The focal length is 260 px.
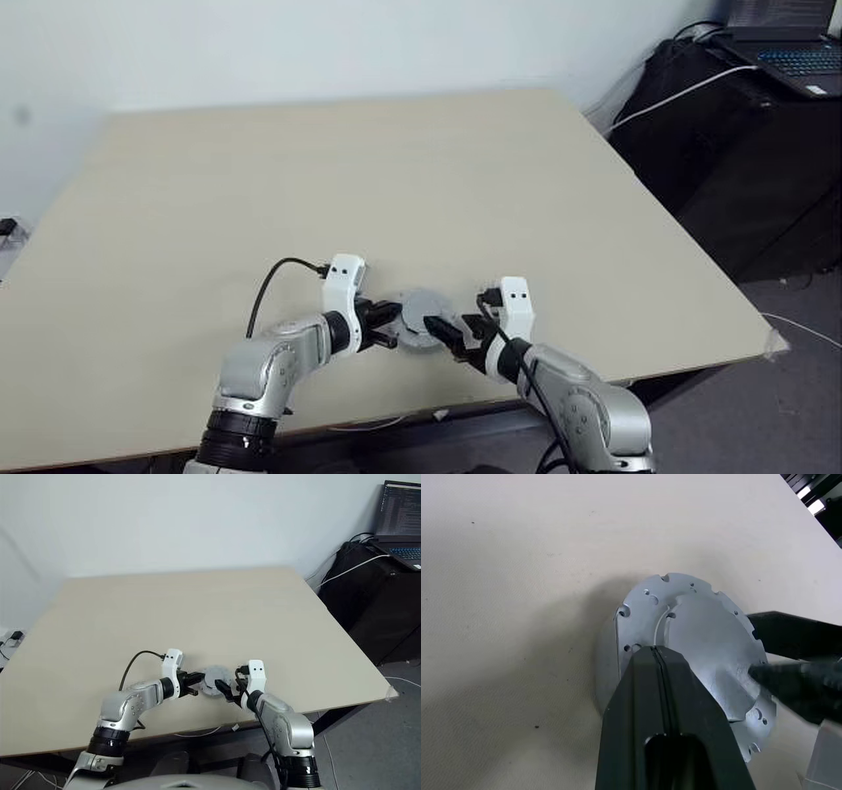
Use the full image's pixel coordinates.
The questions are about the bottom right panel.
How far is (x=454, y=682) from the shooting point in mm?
97

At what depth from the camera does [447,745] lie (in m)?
0.089

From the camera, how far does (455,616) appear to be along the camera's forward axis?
10.6 cm

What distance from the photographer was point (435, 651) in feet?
0.320

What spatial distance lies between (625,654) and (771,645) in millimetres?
101

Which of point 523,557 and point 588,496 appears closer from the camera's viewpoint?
point 523,557

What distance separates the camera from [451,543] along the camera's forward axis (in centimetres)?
11.6

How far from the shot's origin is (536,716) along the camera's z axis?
10.7cm

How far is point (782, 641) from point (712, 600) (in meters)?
0.059

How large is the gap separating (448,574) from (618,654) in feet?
0.268

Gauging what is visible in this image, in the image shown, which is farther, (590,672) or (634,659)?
(590,672)

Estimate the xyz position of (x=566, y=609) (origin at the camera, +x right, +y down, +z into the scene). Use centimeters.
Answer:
(-3.3, -1.2, 13.3)

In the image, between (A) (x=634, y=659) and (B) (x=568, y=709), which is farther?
(B) (x=568, y=709)

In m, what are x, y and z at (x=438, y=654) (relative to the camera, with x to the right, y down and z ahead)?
(-0.074, 0.008, 0.098)

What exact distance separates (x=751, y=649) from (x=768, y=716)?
3.2cm

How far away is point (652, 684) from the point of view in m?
0.068

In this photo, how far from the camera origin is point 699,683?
0.230 feet

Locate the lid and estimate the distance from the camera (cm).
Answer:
(703,638), 11.4 cm
